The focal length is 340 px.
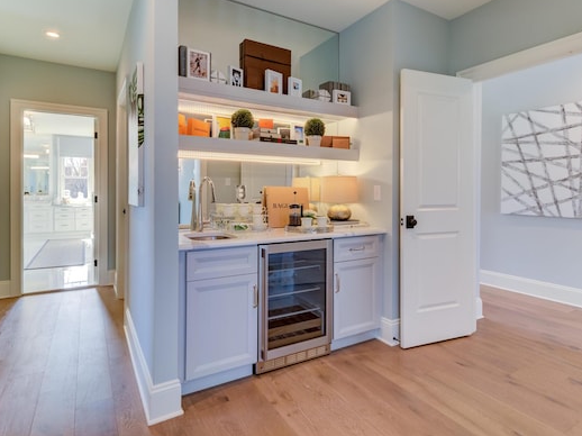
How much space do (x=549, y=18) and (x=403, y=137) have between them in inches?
49.8

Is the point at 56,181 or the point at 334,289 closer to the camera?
the point at 334,289

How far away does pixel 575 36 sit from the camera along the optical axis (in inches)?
85.2

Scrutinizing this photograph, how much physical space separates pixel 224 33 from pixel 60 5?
1.37 metres

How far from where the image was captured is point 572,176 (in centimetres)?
353

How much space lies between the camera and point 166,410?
6.14 feet

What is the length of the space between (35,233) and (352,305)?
8407 millimetres

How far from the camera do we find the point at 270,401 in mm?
1998

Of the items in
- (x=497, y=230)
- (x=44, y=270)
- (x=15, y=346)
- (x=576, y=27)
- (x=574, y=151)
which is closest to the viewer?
(x=576, y=27)

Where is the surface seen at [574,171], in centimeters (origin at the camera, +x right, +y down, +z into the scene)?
(299, -49, 352)

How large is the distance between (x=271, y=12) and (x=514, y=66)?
1.98 metres

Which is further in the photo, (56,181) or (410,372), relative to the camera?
(56,181)

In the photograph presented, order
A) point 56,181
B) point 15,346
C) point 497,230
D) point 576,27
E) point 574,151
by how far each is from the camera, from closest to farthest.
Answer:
point 576,27 < point 15,346 < point 574,151 < point 497,230 < point 56,181

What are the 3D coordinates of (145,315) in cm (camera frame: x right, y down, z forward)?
(-86, 57, 210)

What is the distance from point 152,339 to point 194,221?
0.88 meters

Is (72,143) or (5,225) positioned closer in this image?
(5,225)

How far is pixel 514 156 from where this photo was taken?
4.02 m

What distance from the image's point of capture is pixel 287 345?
2386 millimetres

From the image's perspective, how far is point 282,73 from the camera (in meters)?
2.71

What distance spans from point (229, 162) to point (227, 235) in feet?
2.19

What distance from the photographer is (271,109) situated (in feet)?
8.81

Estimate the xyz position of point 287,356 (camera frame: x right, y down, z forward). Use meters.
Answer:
(-0.02, 0.94, 2.39)

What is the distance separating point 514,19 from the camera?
8.24 feet
